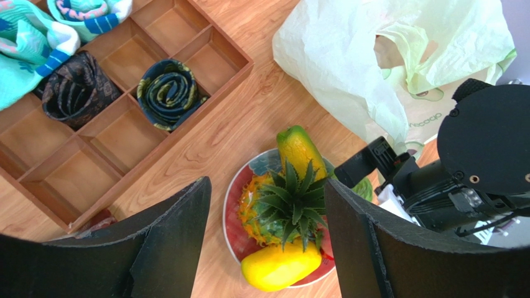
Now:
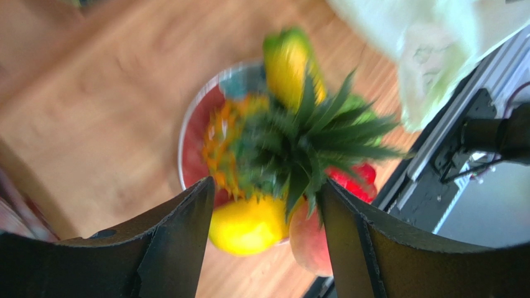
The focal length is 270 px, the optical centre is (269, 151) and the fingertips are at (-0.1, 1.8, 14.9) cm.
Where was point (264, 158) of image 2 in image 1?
[271, 212]
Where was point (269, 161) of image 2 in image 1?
[273, 213]
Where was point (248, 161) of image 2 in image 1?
[261, 214]
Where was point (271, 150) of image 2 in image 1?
[275, 206]
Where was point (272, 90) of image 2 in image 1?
[285, 167]
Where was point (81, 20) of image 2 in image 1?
[168, 135]
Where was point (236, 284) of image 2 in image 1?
out of view
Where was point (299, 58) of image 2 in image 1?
[301, 145]
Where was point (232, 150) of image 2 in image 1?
[254, 208]
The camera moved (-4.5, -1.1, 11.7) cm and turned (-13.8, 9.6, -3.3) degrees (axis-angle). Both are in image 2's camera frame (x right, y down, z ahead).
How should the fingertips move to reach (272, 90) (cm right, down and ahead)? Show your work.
Match in image 1: (285, 167)
Lens distortion: small
Without the rotation = (285, 167) rotated by (13.8, -9.6, 3.3) degrees = (240, 101)
Parallax in x = 240 − 272 = -32 px
Pixels from centre = 240 − 269 = -29 px
Depth = (focal length × move right − pixels from centre × move ahead) ÷ parallax = (270 × (-4.5) − (-29) × 11.7) ÷ (-32) = (-1215 − (-339.3)) ÷ (-32) = -875.7 ÷ (-32) = 27.4 cm
Right of the camera = (x − centre x) × depth ÷ focal length = (272 − 269) × 27.4 ÷ 270 = 0.3 cm
Down from the camera = (y − centre y) × depth ÷ focal length = (90 − 151) × 27.4 ÷ 270 = -6.2 cm
Offset = (right, down, depth) − fingertips = (0.3, -6.2, 27.4) − (-0.1, 1.8, 14.9) = (0.4, -8.0, 12.5) cm
Is that point where the fingertips would close? no
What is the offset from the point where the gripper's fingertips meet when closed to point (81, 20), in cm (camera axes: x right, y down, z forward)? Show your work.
Match in image 1: (168, 135)
Lens distortion: small, but the parallax is too slight for a reliable depth
Depth by eye ≈ 23.3 cm
Right of the camera ≈ -16.5 cm
Down from the camera ≈ -11.5 cm
Offset = (right, down, depth) − fingertips = (-16.5, -11.5, 23.3) − (-0.1, 1.8, 14.9) = (-16.4, -13.3, 8.4) cm
Is that point where the fingertips would close? no
